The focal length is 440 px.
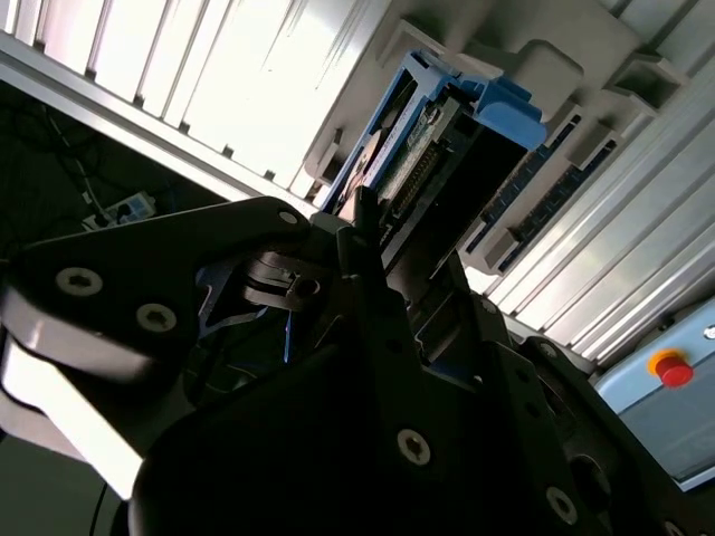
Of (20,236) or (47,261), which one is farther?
(20,236)

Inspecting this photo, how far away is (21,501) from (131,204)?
87.2 cm

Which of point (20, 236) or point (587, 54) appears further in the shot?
point (20, 236)

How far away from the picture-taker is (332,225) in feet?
0.424

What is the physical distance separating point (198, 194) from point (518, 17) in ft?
3.658

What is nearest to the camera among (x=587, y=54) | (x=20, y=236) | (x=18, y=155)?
(x=587, y=54)

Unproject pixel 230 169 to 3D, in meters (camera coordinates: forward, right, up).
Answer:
(0.384, -0.109, 0.084)

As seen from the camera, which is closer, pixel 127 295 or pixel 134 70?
pixel 127 295

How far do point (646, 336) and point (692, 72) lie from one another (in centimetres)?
25.8

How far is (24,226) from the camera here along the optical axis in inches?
51.51

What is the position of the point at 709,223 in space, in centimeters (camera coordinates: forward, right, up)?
(39.8, 32.2, 3.8)

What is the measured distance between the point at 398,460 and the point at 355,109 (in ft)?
1.066

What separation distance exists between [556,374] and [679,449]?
535 mm

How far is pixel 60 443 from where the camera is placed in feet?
0.265

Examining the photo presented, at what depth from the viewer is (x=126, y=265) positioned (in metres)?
0.077

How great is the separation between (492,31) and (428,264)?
0.264 m

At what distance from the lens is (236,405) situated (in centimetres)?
6.9

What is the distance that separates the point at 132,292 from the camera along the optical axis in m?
0.073

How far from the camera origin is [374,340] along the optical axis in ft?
0.278

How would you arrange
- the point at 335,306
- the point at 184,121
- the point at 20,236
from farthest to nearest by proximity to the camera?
the point at 20,236 > the point at 184,121 > the point at 335,306

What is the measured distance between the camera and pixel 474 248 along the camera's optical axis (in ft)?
1.249

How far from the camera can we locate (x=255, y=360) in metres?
1.459

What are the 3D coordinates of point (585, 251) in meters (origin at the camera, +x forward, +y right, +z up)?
(0.416, 0.218, 0.013)
